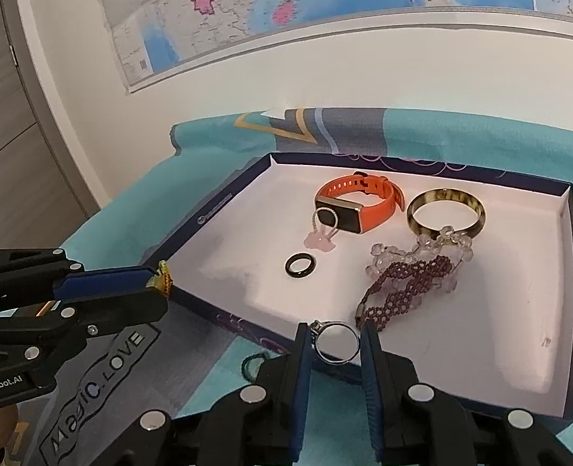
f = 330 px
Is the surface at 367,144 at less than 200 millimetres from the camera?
No
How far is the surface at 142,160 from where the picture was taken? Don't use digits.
Eight hundred forty-six millimetres
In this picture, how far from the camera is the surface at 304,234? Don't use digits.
Two hundred sixty-seven millimetres
